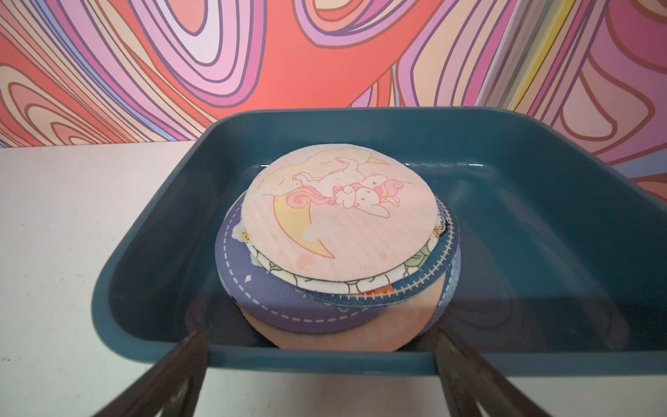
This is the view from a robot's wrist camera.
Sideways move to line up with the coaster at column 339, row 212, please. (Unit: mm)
12 to the right
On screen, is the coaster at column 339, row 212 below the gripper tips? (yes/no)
no
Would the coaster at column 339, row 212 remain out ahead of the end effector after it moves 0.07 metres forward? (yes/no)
yes
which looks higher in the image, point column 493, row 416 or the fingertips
the fingertips
